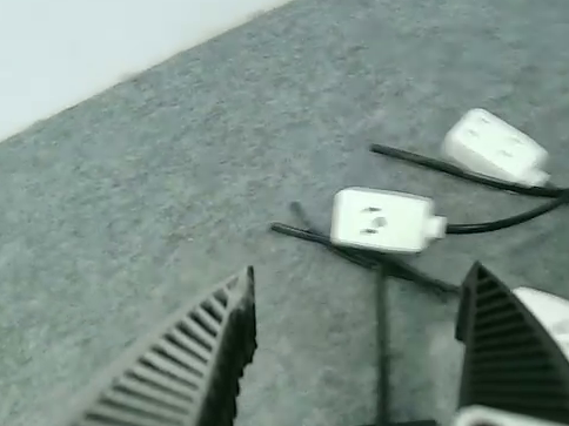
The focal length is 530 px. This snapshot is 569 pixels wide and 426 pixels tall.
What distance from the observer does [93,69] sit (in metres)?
0.42

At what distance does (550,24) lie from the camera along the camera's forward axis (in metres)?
0.37

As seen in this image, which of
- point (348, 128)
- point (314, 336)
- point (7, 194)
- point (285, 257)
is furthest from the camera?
point (7, 194)

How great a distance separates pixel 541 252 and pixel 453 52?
0.17m

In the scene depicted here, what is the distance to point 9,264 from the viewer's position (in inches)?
14.00

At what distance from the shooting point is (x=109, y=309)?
1.040 feet

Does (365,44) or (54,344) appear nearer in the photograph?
(54,344)

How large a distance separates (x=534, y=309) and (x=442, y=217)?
0.208 feet

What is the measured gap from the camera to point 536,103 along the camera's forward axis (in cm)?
33.3

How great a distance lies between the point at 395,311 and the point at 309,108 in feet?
0.55

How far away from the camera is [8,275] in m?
0.35

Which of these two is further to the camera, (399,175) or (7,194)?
(7,194)

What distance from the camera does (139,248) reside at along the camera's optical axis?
33.9cm

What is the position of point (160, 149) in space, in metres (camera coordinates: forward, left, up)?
(0.387, 0.089, 0.046)

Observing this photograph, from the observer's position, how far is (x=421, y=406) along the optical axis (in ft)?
0.81

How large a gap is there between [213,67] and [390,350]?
272 mm

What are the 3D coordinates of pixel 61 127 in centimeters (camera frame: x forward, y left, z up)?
(42.7, 17.6, 6.8)

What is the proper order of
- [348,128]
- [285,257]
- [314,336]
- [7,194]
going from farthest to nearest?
1. [7,194]
2. [348,128]
3. [285,257]
4. [314,336]

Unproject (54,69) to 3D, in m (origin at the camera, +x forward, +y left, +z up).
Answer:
(0.408, 0.174, 0.109)

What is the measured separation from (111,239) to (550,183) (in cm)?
27.0

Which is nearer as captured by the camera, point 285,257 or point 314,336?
point 314,336

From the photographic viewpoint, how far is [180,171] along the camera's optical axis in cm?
37.0

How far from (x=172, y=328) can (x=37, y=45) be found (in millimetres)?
359
